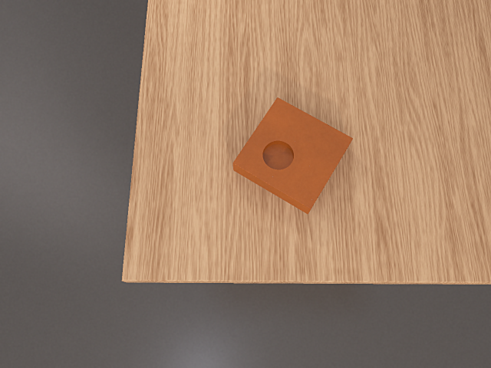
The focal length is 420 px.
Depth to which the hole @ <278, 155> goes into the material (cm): 1.3 centimetres
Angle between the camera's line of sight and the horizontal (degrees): 72 degrees
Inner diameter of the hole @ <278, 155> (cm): 4.7 centimetres
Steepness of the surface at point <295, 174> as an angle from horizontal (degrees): 0 degrees
